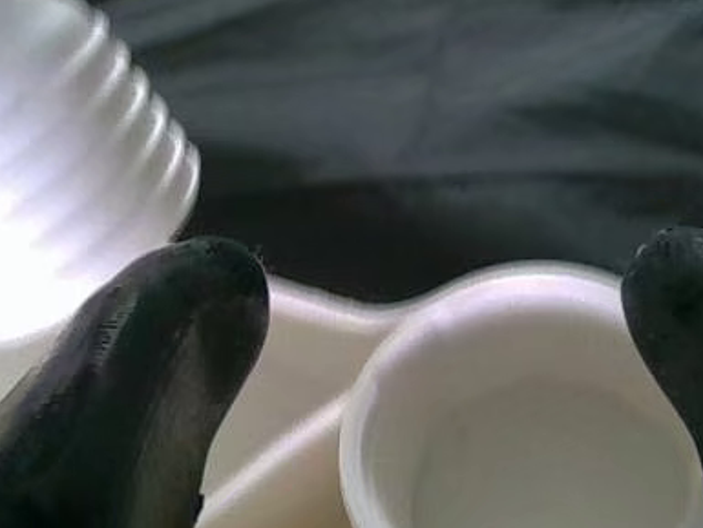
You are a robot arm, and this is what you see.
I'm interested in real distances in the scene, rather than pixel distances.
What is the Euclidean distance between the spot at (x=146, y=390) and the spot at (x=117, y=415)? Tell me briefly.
Best guess: 0.4 centimeters.

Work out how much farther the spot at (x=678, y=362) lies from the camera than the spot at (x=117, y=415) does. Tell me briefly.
Roughly 2.1 centimeters.

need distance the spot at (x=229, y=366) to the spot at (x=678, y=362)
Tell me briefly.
Looks like 5.4 centimeters.

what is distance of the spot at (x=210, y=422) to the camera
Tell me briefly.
The depth is 8.9 centimeters.

